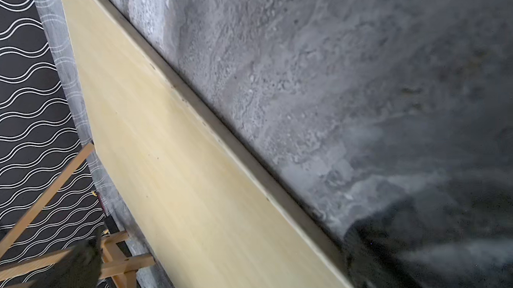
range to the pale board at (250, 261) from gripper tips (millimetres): 62
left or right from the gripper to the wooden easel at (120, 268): left
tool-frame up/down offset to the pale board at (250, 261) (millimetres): 51 down
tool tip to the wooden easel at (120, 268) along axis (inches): 7
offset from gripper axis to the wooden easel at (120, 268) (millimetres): 155 left, then 268 down
